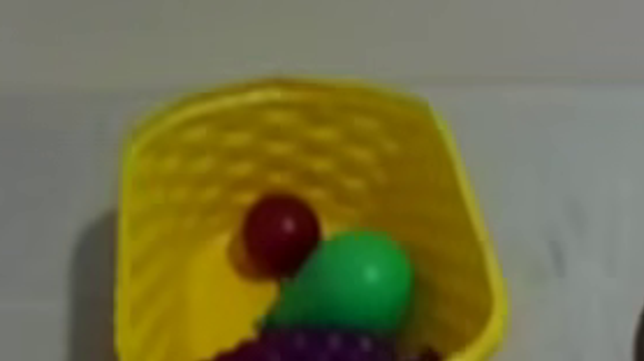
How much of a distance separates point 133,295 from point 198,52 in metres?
0.293

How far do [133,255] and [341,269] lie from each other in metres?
0.115

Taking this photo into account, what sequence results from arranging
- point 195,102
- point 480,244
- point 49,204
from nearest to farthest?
1. point 480,244
2. point 195,102
3. point 49,204

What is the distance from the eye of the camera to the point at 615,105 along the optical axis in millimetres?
697

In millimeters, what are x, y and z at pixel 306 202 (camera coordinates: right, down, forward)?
(-10, 14, 592)

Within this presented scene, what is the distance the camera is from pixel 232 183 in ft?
1.891

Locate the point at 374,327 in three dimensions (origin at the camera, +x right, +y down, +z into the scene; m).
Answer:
(0.029, 0.082, 0.497)

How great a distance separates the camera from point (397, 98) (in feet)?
1.777

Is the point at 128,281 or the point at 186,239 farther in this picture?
the point at 186,239

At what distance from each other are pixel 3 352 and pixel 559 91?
468 mm

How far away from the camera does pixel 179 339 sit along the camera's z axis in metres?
0.519

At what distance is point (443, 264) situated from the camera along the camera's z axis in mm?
502

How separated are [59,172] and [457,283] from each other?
1.081ft

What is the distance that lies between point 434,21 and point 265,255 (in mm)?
256

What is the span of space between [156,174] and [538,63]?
1.139ft

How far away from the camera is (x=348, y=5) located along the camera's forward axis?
0.685 metres

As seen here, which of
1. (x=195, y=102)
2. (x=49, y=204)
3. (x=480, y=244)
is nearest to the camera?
(x=480, y=244)

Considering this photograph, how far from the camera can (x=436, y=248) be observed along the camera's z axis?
513 millimetres

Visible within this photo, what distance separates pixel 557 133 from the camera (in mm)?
672

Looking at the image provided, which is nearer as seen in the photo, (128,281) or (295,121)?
(128,281)

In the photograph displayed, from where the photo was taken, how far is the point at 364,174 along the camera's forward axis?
1.877 feet

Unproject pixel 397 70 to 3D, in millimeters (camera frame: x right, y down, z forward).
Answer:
(61, -89, 721)
